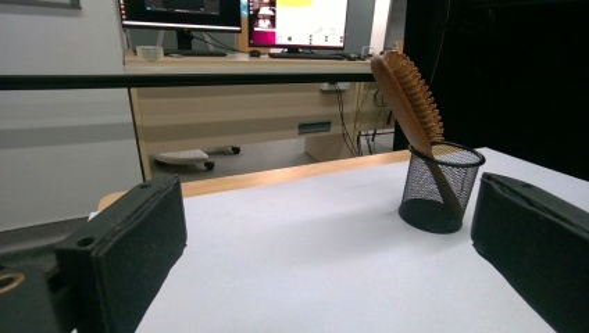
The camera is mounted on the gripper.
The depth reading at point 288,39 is 180 centimetres.
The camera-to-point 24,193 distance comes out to 121 centimetres.
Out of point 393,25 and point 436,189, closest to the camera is point 436,189.
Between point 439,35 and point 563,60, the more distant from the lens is point 439,35.
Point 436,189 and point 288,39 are 165 centimetres apart.
